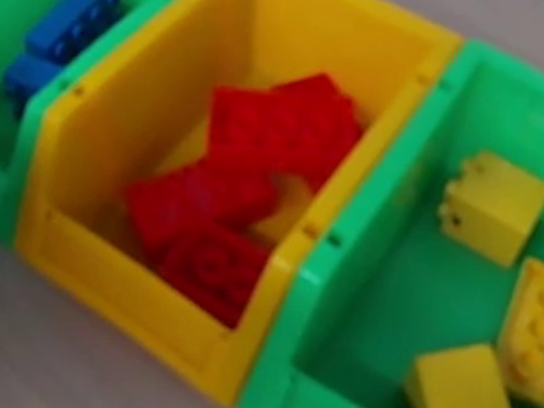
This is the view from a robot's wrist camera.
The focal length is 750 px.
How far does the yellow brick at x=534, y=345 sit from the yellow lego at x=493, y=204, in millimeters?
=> Around 65 millimeters, point to point.
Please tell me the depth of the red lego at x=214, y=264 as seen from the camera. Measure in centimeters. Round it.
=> Roughly 31 centimeters from the viewpoint.
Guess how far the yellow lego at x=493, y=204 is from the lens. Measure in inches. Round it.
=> It's about 13 inches away.
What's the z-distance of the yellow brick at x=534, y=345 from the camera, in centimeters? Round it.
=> Its depth is about 31 centimeters.
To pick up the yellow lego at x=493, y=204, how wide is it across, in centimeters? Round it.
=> About 4 centimeters, judging by the image.
